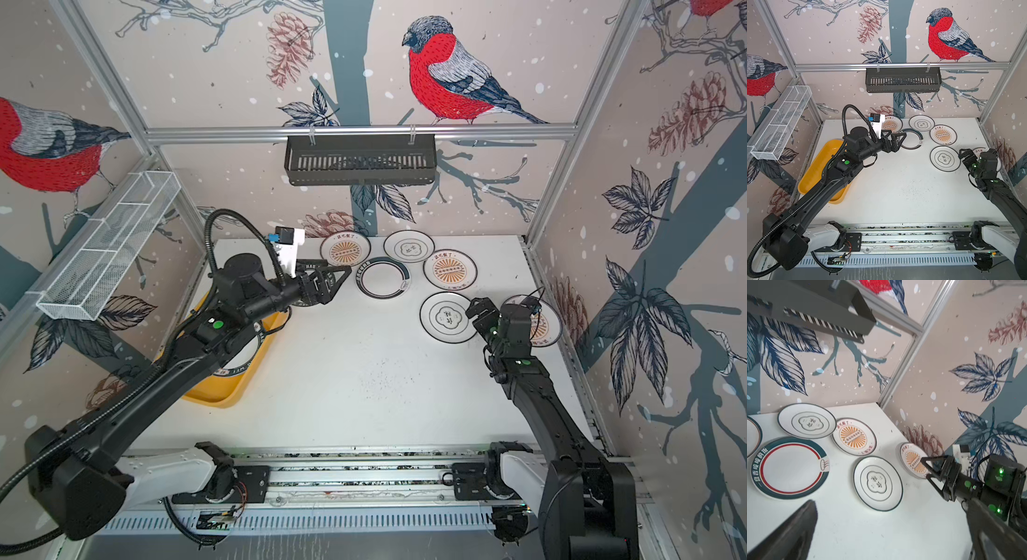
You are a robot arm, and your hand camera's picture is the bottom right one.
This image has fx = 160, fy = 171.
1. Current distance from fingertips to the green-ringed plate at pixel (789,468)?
430 millimetres
